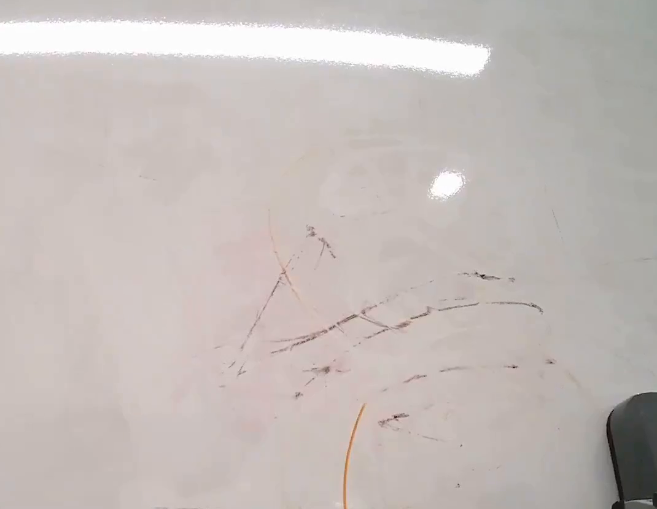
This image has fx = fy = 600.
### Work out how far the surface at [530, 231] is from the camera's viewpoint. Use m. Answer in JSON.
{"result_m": 0.483}

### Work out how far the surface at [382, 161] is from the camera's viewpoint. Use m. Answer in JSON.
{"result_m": 0.478}

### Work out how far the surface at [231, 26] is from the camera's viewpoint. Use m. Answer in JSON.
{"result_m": 0.510}

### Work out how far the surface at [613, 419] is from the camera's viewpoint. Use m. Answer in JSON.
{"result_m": 0.413}

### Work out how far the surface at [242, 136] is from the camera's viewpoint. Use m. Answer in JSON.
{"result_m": 0.456}

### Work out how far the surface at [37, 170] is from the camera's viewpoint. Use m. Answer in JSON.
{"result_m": 0.396}

